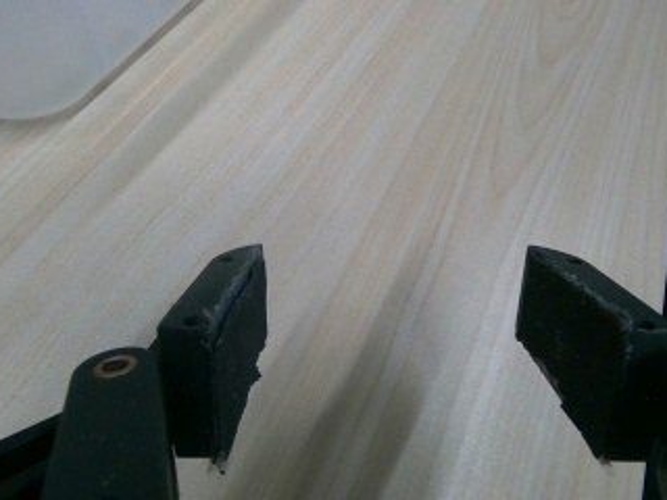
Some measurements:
How much farther the pale wooden tabletop at (413, 157) is than the spot at pixel (259, 238) from the camera: 2 centimeters.
Measured from the camera, the spot at pixel (432, 328) is 14 centimeters away.
The direct distance between the pale wooden tabletop at (413, 157) and the translucent whitish plastic container at (28, 53) works out to 13 centimeters.
Looking through the camera, the translucent whitish plastic container at (28, 53) is about 15 centimeters away.
The camera is separated from the spot at pixel (372, 21) by 19 centimeters.
The estimated depth of the spot at pixel (361, 109) from the camera is 17 centimeters.
The spot at pixel (451, 326) sits 14 centimeters from the camera.
